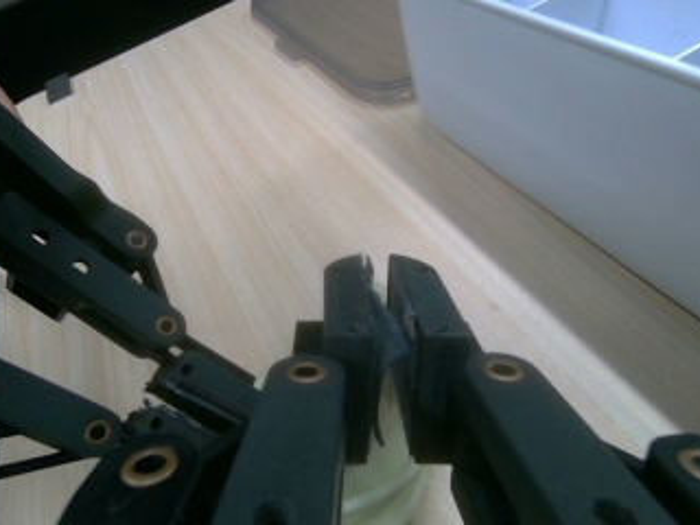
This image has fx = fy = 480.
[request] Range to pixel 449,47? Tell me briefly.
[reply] Relative to the camera, pixel 449,47 sits at a depth of 18.1 centimeters.
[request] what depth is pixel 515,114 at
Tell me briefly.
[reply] The camera is separated from pixel 515,114 by 17.0 centimeters.
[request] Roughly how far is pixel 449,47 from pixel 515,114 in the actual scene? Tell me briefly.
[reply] The vector from pixel 449,47 to pixel 515,114 has a length of 3.8 centimeters.
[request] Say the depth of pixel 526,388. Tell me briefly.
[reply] Along the camera's viewing axis, pixel 526,388 is 6.1 centimeters out.
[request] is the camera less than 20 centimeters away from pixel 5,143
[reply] yes
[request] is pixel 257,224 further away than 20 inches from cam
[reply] no
